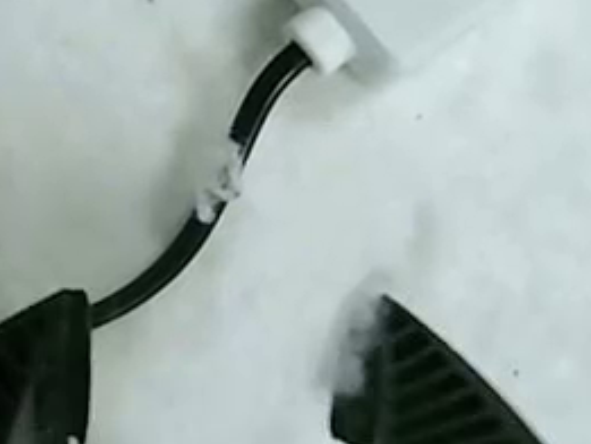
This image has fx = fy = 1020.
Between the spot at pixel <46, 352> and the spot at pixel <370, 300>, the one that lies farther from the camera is the spot at pixel <370, 300>.
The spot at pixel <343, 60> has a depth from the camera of 18cm.
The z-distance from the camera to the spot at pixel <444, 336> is 18cm.
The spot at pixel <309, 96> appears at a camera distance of 19cm.
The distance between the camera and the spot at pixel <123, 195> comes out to 18cm.
